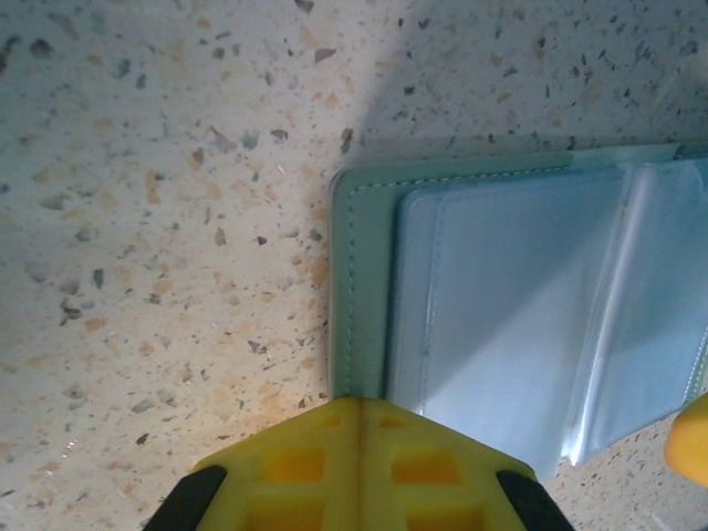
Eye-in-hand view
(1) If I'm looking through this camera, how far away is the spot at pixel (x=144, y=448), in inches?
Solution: 3 inches
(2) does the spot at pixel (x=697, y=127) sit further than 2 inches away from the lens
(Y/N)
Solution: Y
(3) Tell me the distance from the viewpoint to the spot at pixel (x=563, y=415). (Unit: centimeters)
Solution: 13 centimeters
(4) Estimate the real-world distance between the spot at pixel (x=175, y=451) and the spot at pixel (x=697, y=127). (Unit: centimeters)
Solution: 16 centimeters
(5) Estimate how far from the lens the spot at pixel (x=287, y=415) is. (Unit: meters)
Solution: 0.09 meters
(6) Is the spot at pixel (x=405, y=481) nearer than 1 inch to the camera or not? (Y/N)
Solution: N
